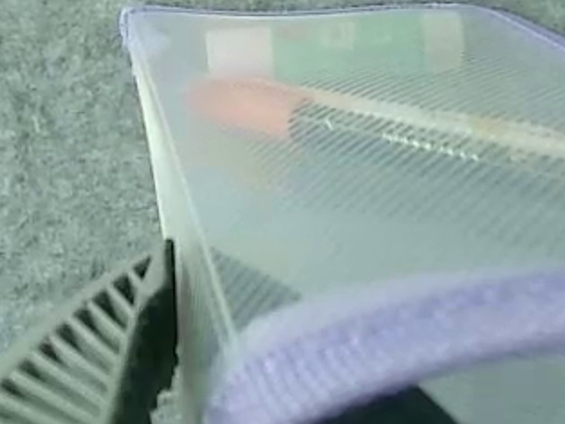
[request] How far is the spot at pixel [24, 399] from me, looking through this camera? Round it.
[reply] about 10 centimeters
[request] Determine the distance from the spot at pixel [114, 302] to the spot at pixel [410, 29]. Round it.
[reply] about 20 centimeters
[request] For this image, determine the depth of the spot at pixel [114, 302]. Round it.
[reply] about 12 centimeters
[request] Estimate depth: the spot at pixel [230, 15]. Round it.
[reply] about 29 centimeters
